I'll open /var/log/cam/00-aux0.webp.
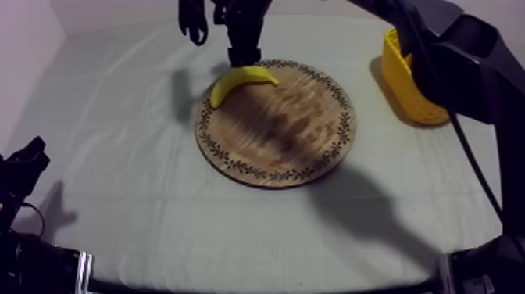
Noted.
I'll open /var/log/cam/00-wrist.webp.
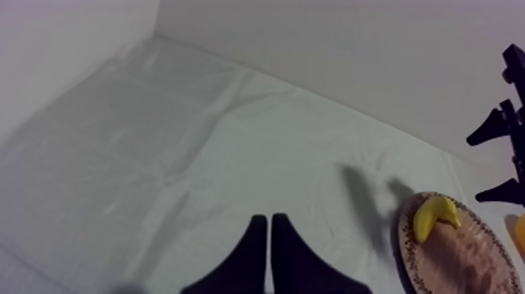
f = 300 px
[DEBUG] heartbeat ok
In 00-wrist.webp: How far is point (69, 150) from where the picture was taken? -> roughly 34.9 cm
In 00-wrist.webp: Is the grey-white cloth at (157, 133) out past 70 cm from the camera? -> no
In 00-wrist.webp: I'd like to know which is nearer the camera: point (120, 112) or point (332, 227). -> point (332, 227)
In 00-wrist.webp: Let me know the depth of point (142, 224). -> roughly 30.4 cm
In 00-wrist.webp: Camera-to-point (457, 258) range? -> roughly 36.4 cm
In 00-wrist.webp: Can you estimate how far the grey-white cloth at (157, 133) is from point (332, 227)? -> roughly 28.0 cm
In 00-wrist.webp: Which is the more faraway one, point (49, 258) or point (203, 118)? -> point (203, 118)
